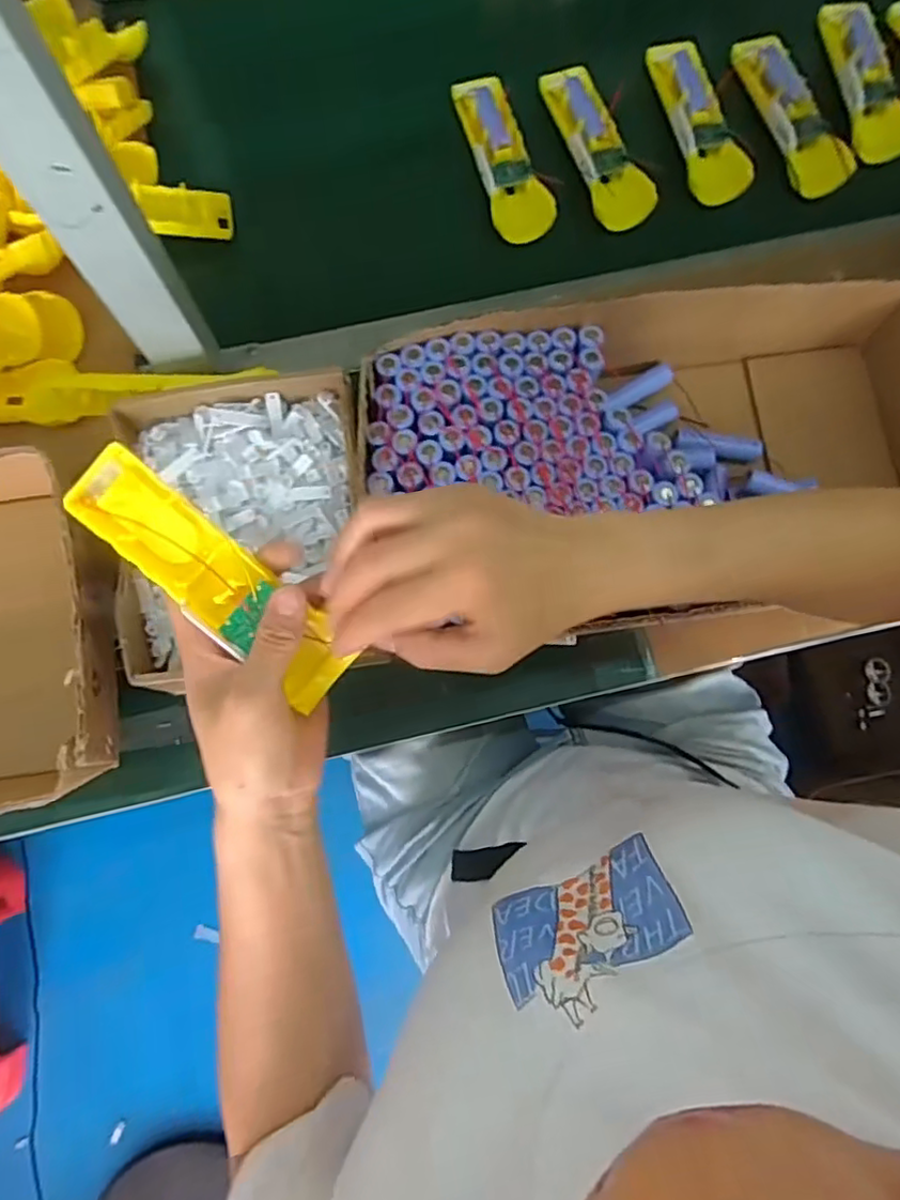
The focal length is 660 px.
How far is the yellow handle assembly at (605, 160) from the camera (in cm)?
56.1
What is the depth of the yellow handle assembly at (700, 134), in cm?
56.4
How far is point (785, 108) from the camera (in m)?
0.55
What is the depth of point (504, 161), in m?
0.55
